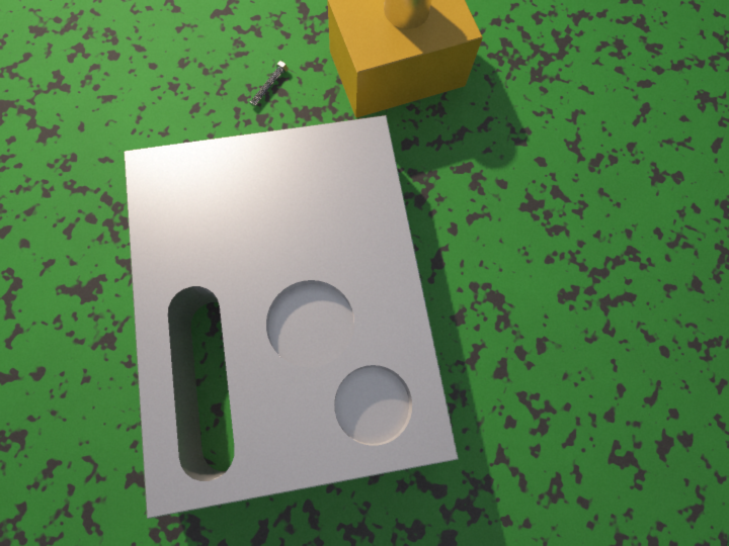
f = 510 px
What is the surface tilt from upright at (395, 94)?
0°.
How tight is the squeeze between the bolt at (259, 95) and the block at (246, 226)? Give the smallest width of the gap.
3.7cm.
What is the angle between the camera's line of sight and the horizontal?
75°.
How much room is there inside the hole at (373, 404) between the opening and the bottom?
1.2cm.
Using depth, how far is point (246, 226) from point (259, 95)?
9.8cm.
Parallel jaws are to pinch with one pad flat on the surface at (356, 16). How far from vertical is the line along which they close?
0°.
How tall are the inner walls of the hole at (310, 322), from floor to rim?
0.7cm.
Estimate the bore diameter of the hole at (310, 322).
4.0cm.
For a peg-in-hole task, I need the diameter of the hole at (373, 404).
3.4cm.
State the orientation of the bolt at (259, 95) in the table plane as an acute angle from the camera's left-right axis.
57°.
